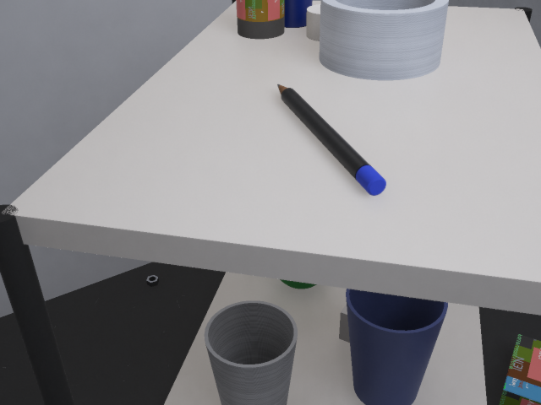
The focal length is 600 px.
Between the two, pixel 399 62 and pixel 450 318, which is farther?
pixel 450 318

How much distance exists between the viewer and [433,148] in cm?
34.5

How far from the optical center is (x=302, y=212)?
0.291 meters

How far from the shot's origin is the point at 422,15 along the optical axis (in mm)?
415

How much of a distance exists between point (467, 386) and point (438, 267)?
14.37 inches

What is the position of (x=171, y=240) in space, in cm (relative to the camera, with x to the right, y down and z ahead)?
(-4.6, 1.8, 27.9)

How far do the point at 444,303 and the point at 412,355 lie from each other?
0.051m

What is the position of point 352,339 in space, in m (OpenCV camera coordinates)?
(0.071, 0.119, 0.521)

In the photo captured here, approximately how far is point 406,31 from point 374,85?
0.042 metres

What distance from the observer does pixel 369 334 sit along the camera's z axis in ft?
1.604

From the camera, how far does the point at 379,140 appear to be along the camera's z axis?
355 millimetres

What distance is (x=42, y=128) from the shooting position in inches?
33.70

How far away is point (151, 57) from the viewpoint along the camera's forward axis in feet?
2.939

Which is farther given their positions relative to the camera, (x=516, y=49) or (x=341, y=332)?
(x=341, y=332)

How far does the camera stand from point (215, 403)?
55.6cm

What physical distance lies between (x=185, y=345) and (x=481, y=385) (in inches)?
11.83

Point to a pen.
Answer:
[334,143]

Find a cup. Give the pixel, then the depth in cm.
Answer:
(390, 352), 49.1 cm

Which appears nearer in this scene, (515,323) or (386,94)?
(386,94)
